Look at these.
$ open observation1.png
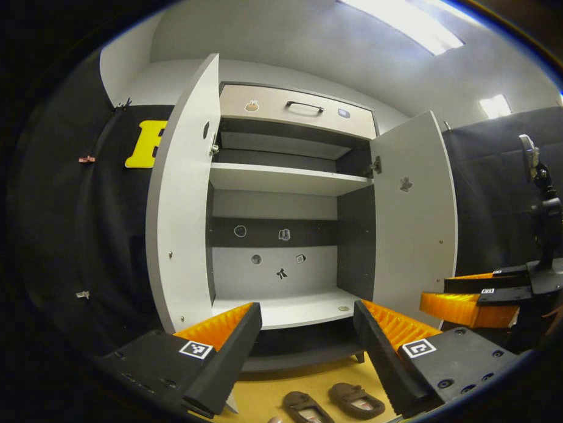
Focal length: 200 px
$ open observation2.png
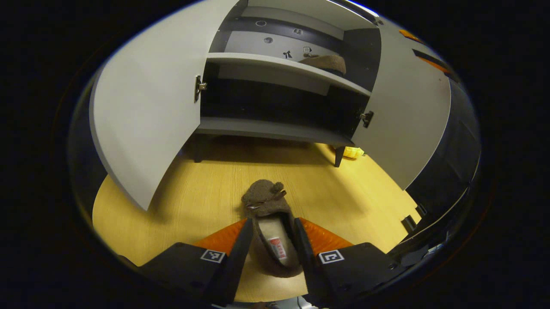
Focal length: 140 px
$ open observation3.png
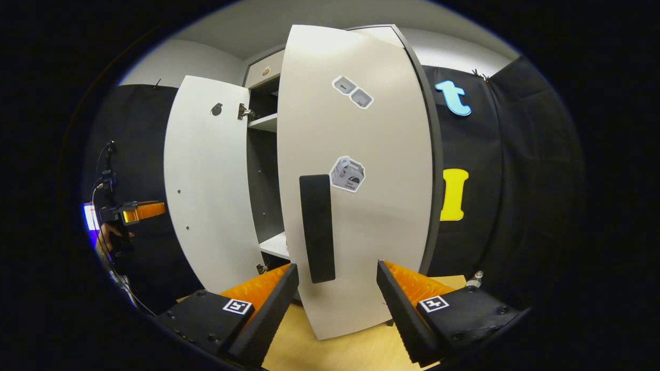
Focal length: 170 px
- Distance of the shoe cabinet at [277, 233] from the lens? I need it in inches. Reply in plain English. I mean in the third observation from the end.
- The distance between the lens and the shoe cabinet at [277, 233] is 29.1 in.
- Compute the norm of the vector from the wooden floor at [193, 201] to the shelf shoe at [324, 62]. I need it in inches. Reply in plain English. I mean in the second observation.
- The Euclidean distance from the wooden floor at [193, 201] to the shelf shoe at [324, 62] measures 20.0 in.
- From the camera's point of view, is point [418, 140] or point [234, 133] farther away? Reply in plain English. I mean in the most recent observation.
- For point [234, 133] versus point [418, 140], the deeper object is point [234, 133].
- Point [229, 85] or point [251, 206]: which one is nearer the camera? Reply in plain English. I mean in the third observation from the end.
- Looking at point [229, 85] and point [251, 206], the camera sits closer to point [229, 85].
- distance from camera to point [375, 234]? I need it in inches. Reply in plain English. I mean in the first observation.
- The scene depth at point [375, 234] is 20.9 in.
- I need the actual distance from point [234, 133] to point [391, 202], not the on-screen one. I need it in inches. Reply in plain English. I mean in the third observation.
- Straight-line distance, point [234, 133] to point [391, 202]: 18.6 in.
